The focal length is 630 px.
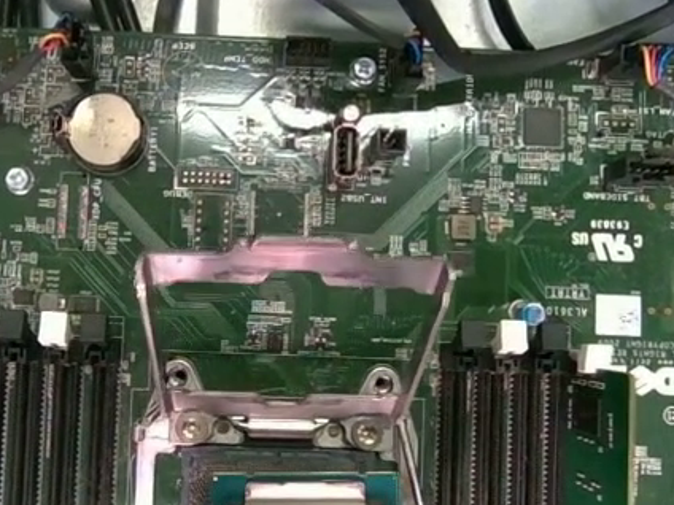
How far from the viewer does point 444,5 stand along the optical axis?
0.667 ft

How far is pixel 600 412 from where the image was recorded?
0.520 ft

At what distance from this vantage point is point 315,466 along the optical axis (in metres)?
0.157

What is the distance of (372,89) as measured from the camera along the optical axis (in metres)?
0.183

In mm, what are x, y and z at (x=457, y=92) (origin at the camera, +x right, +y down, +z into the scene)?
(34, -45, 187)

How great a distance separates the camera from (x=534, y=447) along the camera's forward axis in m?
0.174

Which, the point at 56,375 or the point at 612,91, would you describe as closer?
the point at 56,375

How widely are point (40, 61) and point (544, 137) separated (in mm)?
139

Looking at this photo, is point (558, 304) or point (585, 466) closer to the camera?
point (585, 466)

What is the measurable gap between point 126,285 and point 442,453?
9.8 cm

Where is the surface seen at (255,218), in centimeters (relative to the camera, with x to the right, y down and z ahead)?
(-2.3, -0.9, 17.5)

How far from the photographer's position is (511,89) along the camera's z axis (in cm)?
18.9

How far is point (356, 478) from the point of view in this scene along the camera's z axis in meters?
0.154

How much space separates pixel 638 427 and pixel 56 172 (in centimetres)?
17.8

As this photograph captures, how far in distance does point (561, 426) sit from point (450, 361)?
34 millimetres

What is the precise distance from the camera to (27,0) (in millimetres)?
188

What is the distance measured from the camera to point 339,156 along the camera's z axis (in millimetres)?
170

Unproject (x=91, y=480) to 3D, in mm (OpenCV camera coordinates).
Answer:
(-66, 61, 160)

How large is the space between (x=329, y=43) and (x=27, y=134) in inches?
3.47

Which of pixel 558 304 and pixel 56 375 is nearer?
pixel 56 375

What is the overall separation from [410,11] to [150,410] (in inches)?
4.69
